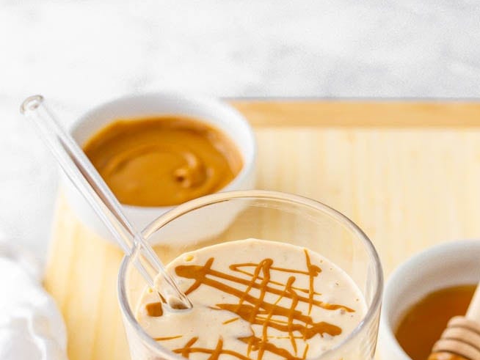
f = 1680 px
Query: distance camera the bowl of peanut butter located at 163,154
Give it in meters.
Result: Approximately 0.789 meters.
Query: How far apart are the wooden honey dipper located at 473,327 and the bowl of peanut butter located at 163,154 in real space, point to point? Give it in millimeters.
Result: Approximately 188 millimeters.
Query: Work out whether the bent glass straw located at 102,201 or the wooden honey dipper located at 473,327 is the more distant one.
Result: The wooden honey dipper.
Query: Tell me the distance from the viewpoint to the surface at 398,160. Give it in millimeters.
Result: Approximately 814 millimeters.
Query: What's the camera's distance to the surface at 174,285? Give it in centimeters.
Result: Approximately 58.5 centimeters.
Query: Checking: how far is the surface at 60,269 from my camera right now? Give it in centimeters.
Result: Approximately 76.2 centimeters.
